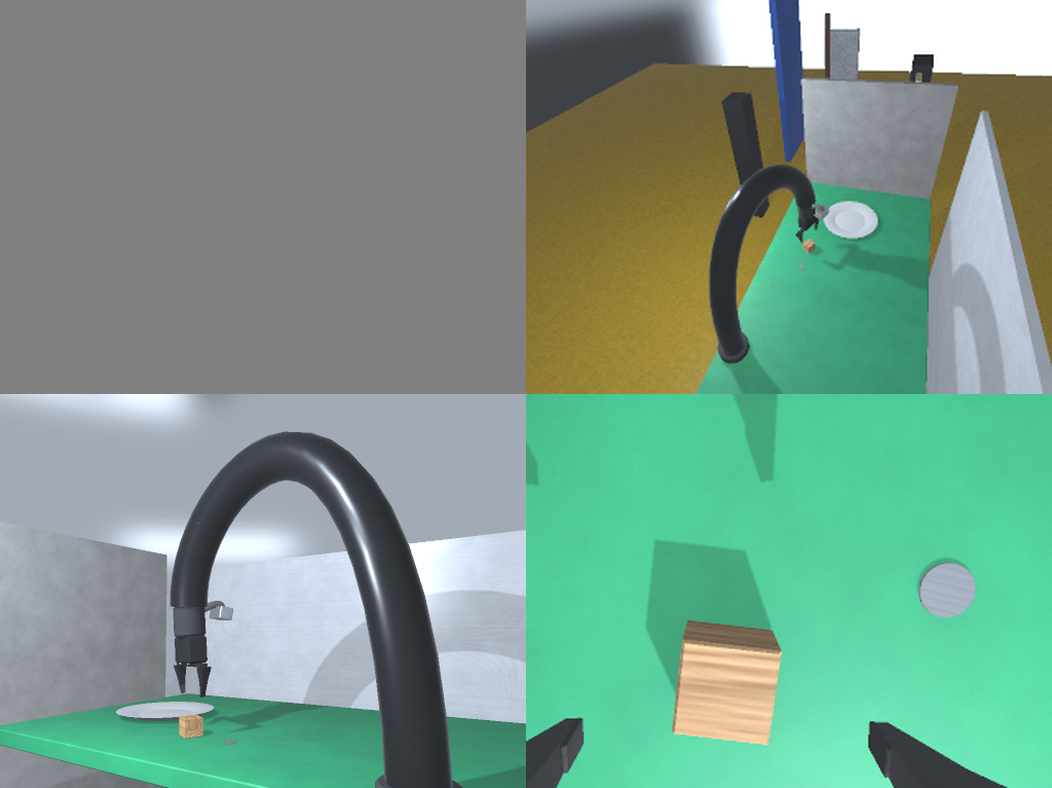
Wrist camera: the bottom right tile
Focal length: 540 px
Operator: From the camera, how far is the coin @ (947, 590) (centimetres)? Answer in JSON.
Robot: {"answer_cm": 21.6}
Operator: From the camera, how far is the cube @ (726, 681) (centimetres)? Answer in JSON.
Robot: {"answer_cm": 17.8}
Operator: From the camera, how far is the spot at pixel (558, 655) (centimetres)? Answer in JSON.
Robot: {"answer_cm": 20.2}
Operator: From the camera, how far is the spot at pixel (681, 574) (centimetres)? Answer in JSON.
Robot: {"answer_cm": 20.4}
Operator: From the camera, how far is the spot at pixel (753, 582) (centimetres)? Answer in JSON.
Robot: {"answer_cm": 20.8}
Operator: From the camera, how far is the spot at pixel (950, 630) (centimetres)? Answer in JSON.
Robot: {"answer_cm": 22.1}
